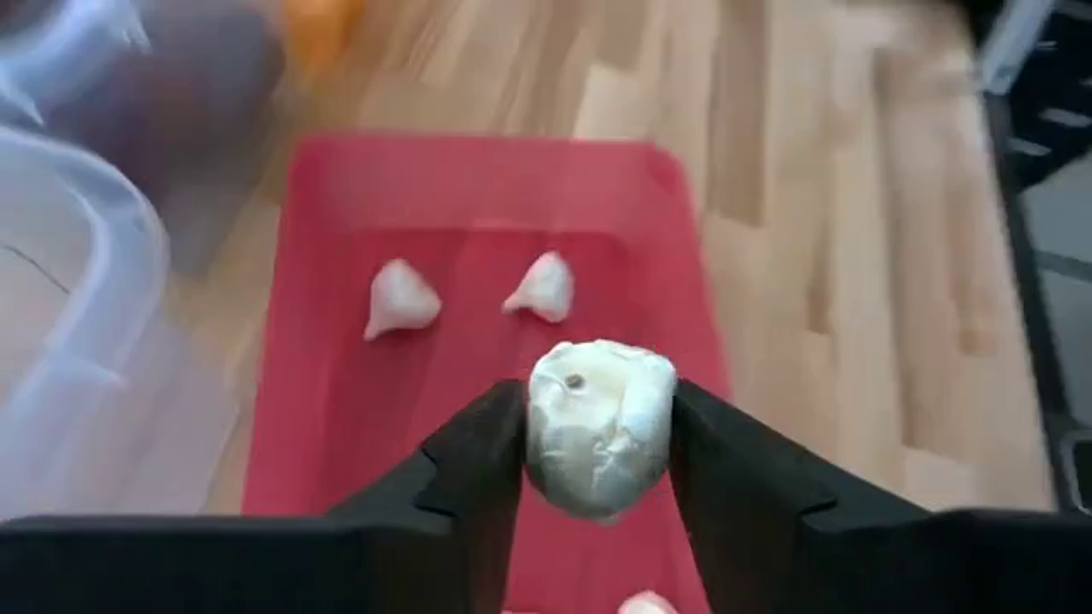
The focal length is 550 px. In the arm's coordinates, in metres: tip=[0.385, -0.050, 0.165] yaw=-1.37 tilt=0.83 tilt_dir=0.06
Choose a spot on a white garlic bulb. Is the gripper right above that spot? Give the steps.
White garlic bulb: at (601, 386)
Where the gripper would land: (601, 408)
Error right in the picture ≈ -0.003 m
Error up in the picture ≈ 0.000 m
Picture right, in the arm's axes = (cos(yaw), sin(yaw)) = (cos(-1.37), sin(-1.37)) = (0.199, -0.980)
Picture up, in the arm's axes = (-sin(yaw), cos(yaw)) = (0.980, 0.199)
Move = error right × picture right + error up × picture up = -0.003 × (0.199, -0.980) + 0.000 × (0.980, 0.199) = (-0.001, 0.003) m
New position = tip + move = (0.385, -0.050) + (-0.001, 0.003) = (0.384, -0.047) m
Distance to move = √((-0.001)² + 0.003²) = 0.003 m
Lined up (within 0.02 m)? 0.003 < 0.02, so yes
